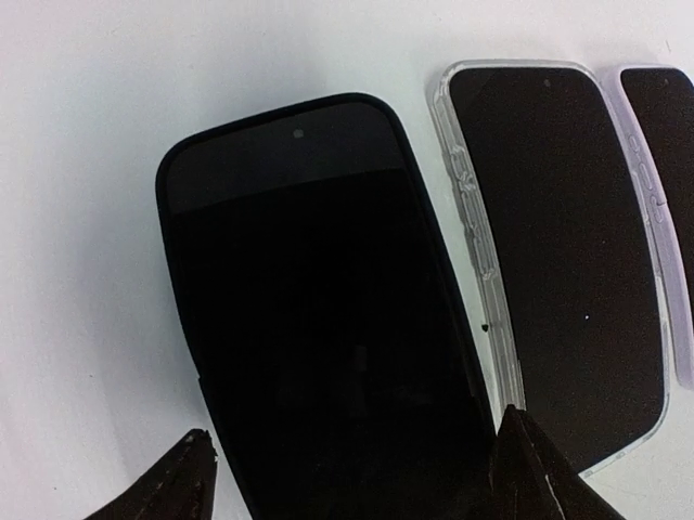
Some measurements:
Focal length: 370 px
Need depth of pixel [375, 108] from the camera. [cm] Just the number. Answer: 10.9
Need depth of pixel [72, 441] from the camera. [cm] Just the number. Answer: 9.9
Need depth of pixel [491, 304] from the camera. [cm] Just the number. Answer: 11.0
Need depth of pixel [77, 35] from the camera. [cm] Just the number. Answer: 11.6
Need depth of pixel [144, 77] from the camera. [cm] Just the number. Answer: 11.5
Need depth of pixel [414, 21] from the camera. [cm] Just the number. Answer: 12.4
